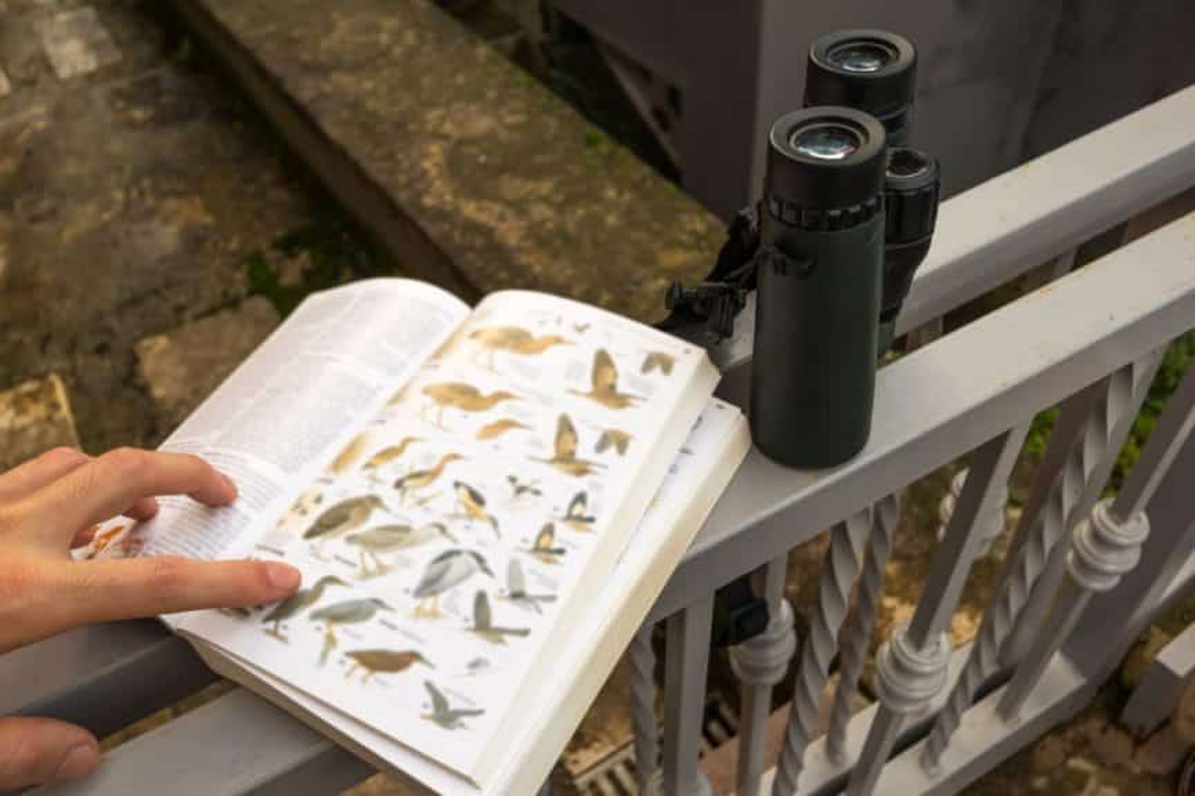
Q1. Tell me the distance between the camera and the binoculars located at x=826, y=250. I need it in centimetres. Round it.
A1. It's about 49 cm away.

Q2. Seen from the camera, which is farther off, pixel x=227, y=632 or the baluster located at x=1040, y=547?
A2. The baluster located at x=1040, y=547 is the farther one.

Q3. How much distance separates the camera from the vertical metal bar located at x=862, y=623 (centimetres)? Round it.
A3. 70 cm from the camera.

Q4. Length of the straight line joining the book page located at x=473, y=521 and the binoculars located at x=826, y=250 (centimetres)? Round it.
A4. Close to 16 cm.

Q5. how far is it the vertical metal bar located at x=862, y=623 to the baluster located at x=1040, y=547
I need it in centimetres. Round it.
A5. That's roughly 9 cm.

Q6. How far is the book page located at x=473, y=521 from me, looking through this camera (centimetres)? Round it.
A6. 54 cm or so.

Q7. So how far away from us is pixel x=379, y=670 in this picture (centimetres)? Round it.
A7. About 51 cm.

